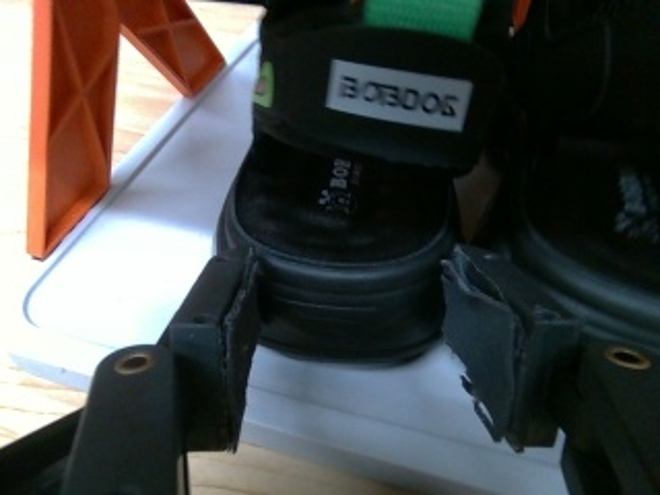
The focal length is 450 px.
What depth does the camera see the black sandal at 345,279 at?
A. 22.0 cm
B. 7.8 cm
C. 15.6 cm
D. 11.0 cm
D
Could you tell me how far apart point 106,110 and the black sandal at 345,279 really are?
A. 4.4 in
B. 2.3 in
A
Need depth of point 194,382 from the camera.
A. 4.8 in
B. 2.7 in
B
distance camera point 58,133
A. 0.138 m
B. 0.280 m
A
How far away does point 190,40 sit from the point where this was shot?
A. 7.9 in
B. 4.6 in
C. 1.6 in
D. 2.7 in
A
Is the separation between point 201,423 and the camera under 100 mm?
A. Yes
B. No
A
